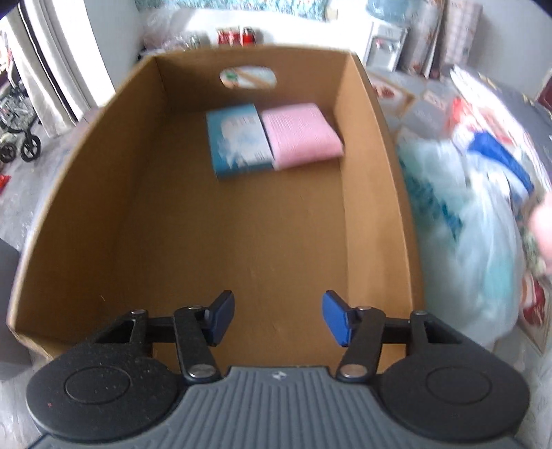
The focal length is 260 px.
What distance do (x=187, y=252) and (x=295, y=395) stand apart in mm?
221

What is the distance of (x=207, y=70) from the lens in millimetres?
295

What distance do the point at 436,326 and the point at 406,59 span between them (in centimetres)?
185.5

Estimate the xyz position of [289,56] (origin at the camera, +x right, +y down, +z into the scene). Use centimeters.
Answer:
(1.2, -23.0, 27.9)

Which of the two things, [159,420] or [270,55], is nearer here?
[159,420]

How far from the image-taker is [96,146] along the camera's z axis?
0.197 meters

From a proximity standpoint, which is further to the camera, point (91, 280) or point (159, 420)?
point (91, 280)

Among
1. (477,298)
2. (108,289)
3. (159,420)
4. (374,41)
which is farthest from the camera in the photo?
(374,41)

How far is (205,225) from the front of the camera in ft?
0.862

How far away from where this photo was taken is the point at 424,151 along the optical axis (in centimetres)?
21.9

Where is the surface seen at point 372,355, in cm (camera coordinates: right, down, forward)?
(2.7, 3.5, 6.6)

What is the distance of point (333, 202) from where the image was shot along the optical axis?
10.92 inches

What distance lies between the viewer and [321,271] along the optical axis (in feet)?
0.794

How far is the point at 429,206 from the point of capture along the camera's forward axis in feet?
0.646

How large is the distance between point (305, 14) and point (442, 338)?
179.1 cm

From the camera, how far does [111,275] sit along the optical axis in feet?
0.758

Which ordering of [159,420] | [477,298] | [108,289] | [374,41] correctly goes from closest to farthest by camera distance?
[159,420] → [477,298] → [108,289] → [374,41]

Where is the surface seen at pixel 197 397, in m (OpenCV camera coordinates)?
(-0.019, 0.038, 0.049)

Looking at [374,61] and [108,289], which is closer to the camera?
[108,289]

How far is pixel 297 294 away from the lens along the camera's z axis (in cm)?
23.2

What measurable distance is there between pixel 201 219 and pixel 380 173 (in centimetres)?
18.2

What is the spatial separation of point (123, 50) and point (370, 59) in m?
1.479

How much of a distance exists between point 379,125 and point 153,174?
0.263 metres
